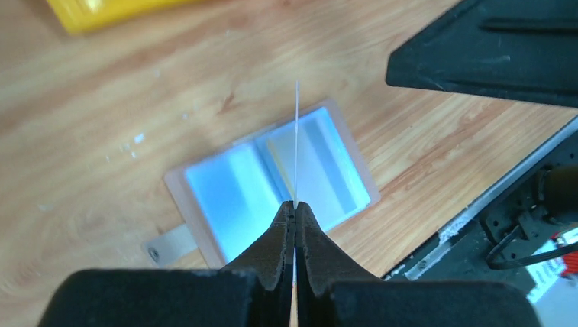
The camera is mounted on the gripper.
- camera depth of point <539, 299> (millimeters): 341
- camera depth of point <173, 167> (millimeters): 261
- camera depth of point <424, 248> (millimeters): 313
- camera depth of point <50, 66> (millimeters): 246
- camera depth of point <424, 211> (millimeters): 318
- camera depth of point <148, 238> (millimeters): 251
